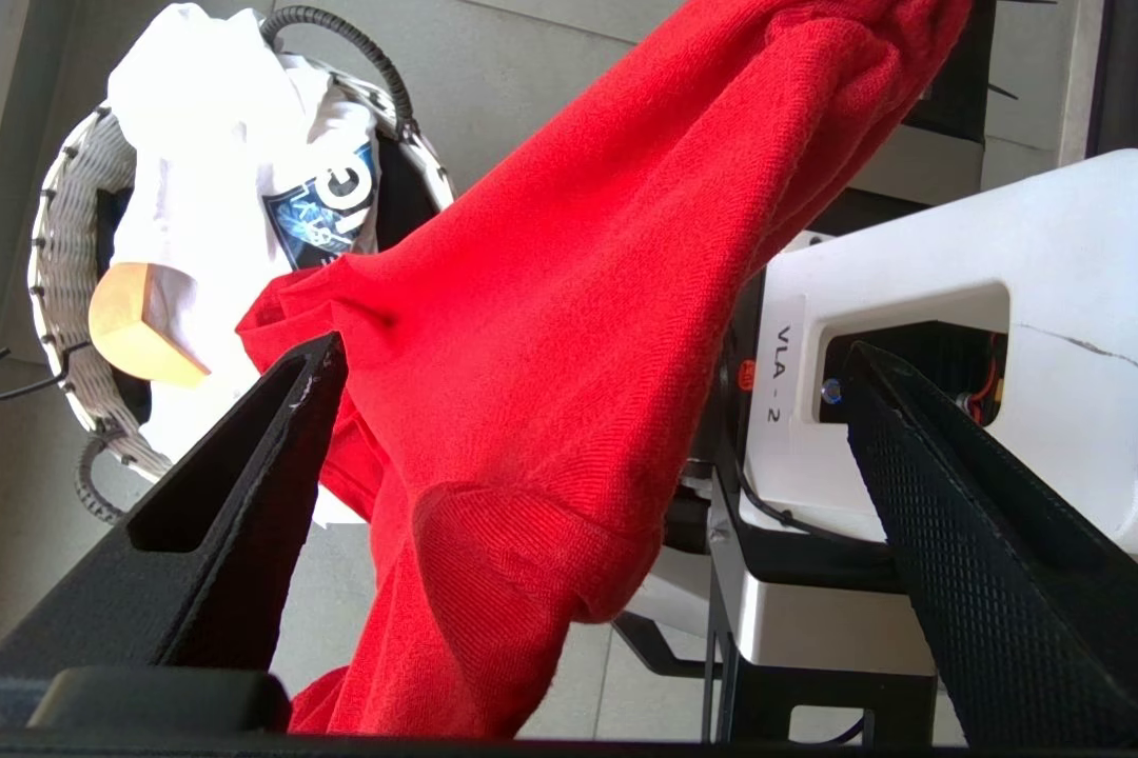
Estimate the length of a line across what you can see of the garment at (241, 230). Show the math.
Actual size ≈ 20.9 cm
Opposite edges: (116, 233), (372, 228)
Size in pixels = √((372 - 116)² + (233 - 228)²) = 256 px
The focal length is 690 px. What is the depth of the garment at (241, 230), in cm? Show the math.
Distance from the camera = focal length · actual size / size in pixels = 690 · 20.9 / 256 = 56.3 cm
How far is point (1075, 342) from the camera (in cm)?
24.2
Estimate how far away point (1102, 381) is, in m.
0.23
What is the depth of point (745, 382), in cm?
46.8
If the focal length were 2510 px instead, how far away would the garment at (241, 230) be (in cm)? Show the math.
Distance from the camera = focal length · actual size / size in pixels = 2510 · 20.9 / 256 = 204.9 cm
